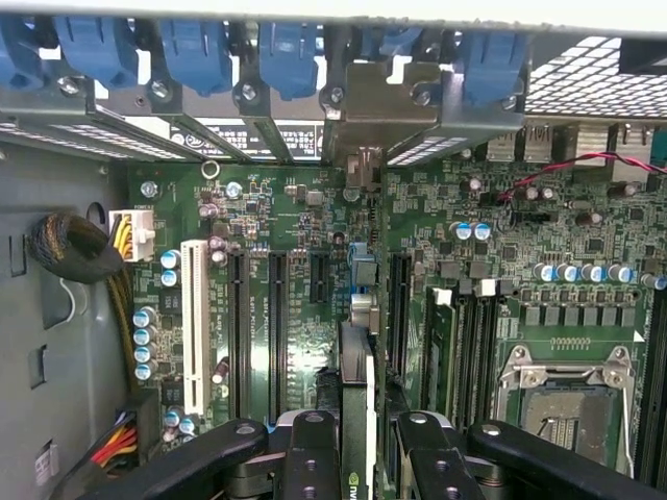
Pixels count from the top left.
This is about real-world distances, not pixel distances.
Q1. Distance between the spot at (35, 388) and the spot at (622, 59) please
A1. ~20.1 centimeters.

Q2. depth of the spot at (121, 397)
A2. ~20.9 centimeters.

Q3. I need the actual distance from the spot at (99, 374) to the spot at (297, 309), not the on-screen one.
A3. ~9.8 centimeters.

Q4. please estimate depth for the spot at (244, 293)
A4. ~20.8 centimeters.

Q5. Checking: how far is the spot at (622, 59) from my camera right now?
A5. ~8.1 centimeters.

